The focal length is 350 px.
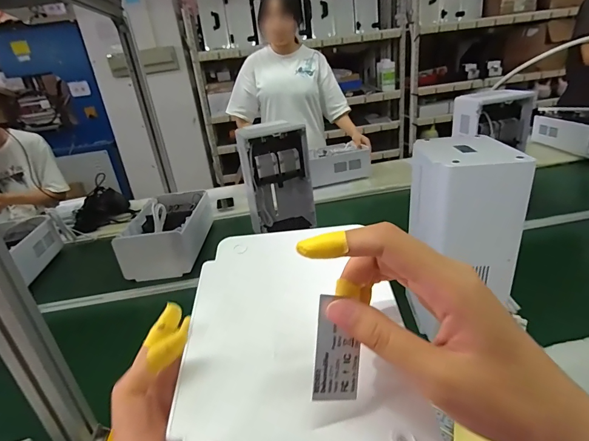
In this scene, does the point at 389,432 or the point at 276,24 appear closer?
the point at 389,432

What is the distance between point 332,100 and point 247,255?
1.545 metres

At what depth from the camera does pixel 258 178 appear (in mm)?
1084

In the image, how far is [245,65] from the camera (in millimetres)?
1630

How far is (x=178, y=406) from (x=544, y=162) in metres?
1.868

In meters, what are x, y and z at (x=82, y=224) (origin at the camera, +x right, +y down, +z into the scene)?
(-0.845, 0.015, 1.403)

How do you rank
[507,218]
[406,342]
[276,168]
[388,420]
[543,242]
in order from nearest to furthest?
[406,342], [388,420], [507,218], [276,168], [543,242]

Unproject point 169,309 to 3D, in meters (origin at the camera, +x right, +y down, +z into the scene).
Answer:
(-0.082, 0.058, 0.231)

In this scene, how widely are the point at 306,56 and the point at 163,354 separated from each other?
1.646 m

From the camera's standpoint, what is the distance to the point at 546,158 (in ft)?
5.189

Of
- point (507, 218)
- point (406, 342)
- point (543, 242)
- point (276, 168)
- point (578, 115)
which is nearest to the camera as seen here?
point (406, 342)

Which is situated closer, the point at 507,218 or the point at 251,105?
the point at 507,218

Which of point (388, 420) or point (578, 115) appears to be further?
point (578, 115)

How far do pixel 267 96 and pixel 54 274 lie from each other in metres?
1.092

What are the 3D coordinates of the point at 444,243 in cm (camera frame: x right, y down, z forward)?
(25.3, 3.8, 59.2)

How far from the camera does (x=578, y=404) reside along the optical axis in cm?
15.1

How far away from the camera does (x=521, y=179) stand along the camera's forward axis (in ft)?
1.755

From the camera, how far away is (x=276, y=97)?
1.601m

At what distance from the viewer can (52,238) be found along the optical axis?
47.51 inches

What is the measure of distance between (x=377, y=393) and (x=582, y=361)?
1.901ft

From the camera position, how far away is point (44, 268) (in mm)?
1139

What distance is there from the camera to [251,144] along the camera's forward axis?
103.6cm

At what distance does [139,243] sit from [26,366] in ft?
1.898
